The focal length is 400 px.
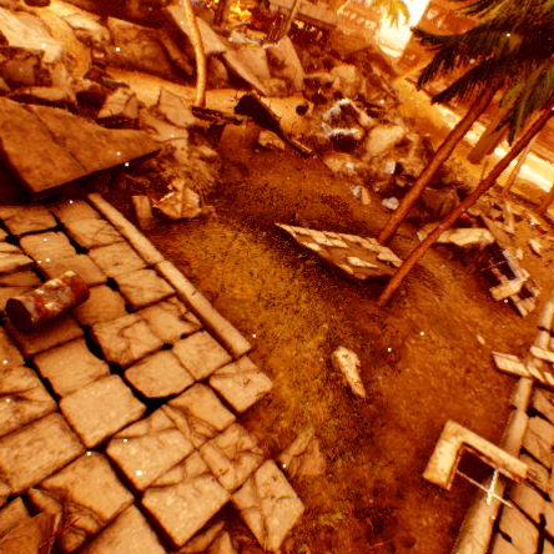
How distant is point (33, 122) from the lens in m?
8.57

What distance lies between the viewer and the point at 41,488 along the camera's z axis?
16.9 feet

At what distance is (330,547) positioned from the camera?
625 centimetres

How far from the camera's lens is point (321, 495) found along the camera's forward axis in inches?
255

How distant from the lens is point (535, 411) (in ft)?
33.7

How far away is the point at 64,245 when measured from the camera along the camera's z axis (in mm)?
7905

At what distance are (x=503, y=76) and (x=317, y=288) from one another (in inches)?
253

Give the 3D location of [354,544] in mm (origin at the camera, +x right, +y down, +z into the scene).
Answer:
(1289, 4234, 6590)

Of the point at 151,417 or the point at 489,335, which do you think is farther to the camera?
the point at 489,335

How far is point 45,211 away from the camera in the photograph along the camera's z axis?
8304 mm

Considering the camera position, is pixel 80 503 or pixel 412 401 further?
pixel 412 401

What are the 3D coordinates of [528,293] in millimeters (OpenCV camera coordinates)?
(9468, 620, 14090)

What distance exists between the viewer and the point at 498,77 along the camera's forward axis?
7959mm

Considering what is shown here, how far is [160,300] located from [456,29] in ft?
187

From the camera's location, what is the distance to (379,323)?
408 inches

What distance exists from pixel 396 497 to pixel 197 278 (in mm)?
5739

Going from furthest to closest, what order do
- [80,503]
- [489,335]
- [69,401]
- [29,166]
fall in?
[489,335]
[29,166]
[69,401]
[80,503]

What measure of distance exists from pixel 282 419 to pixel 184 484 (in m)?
1.87

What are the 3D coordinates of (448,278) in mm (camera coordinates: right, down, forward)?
(6027, 43, 13370)

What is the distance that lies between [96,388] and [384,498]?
17.4 ft

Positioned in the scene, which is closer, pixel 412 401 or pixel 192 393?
pixel 192 393

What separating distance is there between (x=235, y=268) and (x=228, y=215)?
3.41m

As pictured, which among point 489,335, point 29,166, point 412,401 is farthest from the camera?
point 489,335
